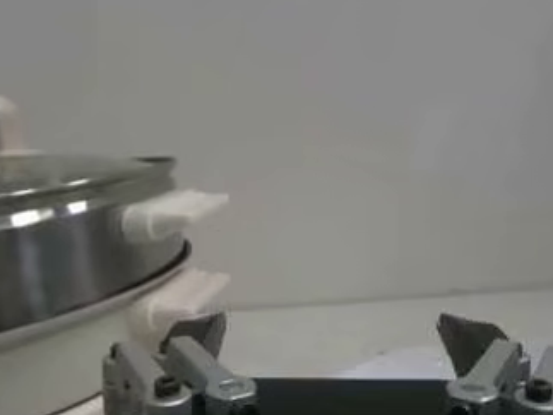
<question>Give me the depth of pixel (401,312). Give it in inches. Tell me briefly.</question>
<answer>Looking through the camera, pixel (401,312) is about 26.0 in away.</answer>
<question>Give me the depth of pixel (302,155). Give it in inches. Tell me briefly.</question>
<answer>Looking through the camera, pixel (302,155) is about 26.6 in away.</answer>
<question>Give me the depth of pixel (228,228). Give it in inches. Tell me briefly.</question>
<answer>Looking through the camera, pixel (228,228) is about 28.1 in away.</answer>
